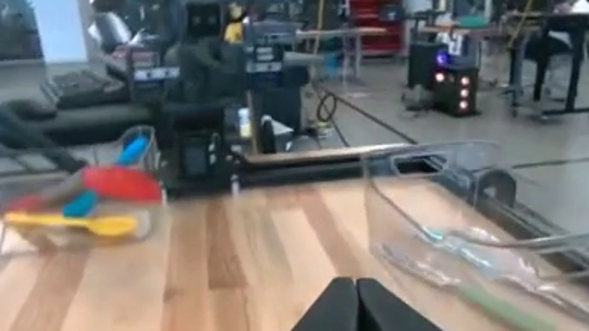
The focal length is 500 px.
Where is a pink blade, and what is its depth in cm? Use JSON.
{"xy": [122, 183], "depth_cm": 49.2}
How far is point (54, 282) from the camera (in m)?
0.511
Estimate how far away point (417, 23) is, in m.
5.208
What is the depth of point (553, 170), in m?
3.394
